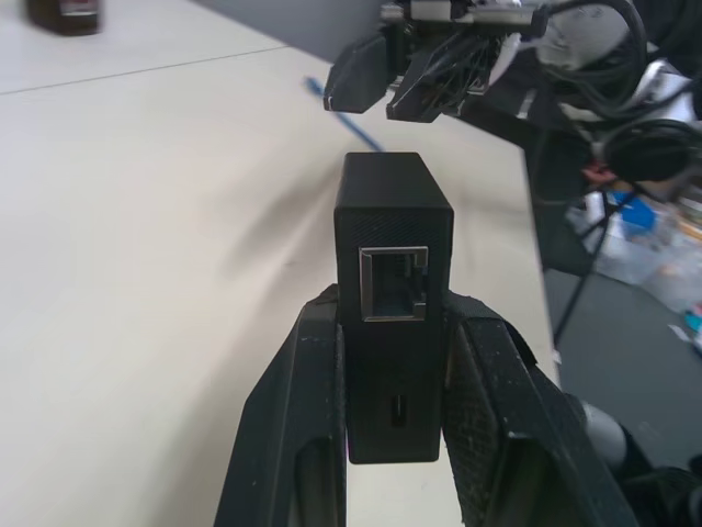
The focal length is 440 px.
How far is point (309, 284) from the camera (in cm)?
22.7
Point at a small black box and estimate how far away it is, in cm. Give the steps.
Pixel: (393, 214)
Edge pixels: (339, 307), (441, 307)
Span in the image = 441 - 339 = 102 px
Real span ~ 1.8 cm
Depth = focal length * real span / span in the image = 440 * 1.8 / 102 = 7.8 cm
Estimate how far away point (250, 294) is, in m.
0.207
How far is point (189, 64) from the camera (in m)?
0.435
